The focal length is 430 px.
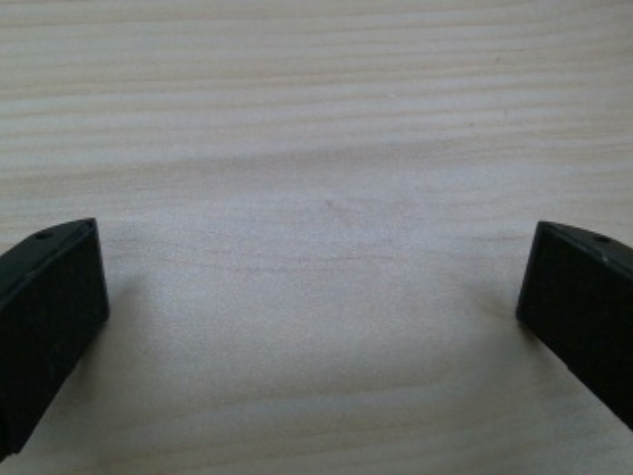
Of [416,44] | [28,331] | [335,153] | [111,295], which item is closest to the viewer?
[28,331]

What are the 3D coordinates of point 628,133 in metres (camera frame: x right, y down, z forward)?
(0.095, -0.032, 0.139)

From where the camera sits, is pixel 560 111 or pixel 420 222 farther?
pixel 560 111

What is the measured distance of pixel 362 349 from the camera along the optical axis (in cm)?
10.5

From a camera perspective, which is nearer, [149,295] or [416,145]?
[149,295]

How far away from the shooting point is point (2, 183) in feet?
0.373

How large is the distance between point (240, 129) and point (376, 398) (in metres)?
0.083

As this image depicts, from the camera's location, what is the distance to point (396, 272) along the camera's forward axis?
114mm

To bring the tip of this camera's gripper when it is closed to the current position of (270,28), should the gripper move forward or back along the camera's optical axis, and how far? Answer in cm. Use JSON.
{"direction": "forward", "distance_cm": 3.2}

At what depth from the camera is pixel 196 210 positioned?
0.116 m

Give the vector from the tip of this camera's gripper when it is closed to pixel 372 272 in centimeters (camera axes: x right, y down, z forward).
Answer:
(1.3, 0.7, 0.1)

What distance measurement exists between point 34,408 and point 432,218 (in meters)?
0.100

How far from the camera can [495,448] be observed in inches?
3.91

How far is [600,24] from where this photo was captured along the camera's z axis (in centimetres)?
15.8

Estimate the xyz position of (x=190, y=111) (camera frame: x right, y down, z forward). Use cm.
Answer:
(-3.8, -3.8, 12.8)

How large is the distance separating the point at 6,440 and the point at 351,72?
12.9 centimetres

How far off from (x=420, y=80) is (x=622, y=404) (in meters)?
0.104

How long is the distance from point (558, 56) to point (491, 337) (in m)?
0.102

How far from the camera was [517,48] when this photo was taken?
150 millimetres

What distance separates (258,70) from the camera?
137 millimetres

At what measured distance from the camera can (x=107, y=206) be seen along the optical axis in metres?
0.114

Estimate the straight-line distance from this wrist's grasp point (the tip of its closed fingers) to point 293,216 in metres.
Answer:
0.012

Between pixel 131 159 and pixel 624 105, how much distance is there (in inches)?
6.06

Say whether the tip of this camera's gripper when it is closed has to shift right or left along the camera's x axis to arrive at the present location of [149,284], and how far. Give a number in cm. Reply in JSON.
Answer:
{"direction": "left", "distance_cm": 4.4}

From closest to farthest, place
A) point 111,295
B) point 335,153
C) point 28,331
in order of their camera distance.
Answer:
point 28,331 → point 111,295 → point 335,153

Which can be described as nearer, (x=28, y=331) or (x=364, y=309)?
(x=28, y=331)

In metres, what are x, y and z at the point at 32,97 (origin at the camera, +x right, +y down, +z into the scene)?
(-0.088, -0.043, 0.126)
